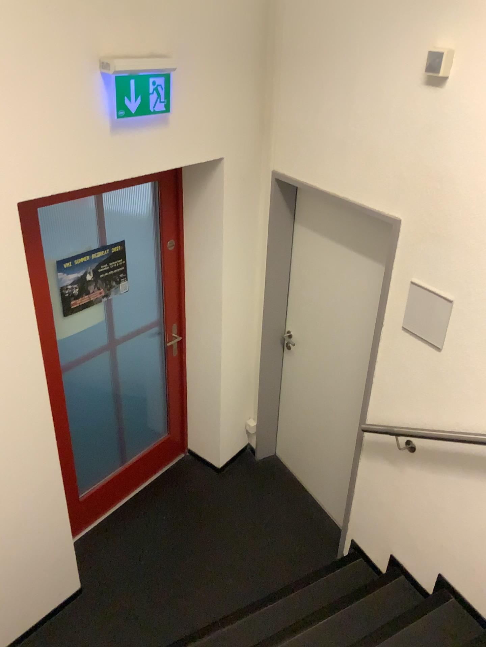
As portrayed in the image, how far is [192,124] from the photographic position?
2.48m

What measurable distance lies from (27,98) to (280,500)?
2.73m

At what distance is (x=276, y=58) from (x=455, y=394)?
1.80 meters

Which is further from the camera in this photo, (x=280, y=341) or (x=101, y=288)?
(x=280, y=341)

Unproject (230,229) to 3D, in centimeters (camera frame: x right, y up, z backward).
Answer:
(-6, 48, -300)

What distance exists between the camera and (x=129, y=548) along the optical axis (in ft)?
10.2

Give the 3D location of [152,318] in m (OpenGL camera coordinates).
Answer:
(-0.70, -0.02, -4.18)

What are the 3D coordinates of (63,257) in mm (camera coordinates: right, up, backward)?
(-851, 280, -2568)

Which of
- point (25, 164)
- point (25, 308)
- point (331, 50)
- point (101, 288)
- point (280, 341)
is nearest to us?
point (25, 164)

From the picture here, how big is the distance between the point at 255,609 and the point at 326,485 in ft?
2.96

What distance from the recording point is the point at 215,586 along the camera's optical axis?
2912mm

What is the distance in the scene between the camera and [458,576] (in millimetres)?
2299

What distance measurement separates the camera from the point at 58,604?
9.06ft

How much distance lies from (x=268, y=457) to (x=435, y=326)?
2.04 m

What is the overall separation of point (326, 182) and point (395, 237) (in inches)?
19.2

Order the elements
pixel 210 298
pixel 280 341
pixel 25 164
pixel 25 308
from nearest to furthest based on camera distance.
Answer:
1. pixel 25 164
2. pixel 25 308
3. pixel 210 298
4. pixel 280 341

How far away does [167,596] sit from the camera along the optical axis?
2.86 m

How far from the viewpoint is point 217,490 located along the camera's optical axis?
11.7ft

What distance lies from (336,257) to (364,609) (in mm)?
1686

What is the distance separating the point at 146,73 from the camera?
2113 millimetres

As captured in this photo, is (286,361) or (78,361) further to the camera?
(286,361)

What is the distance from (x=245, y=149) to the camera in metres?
2.85

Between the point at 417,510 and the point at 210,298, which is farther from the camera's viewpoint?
the point at 210,298
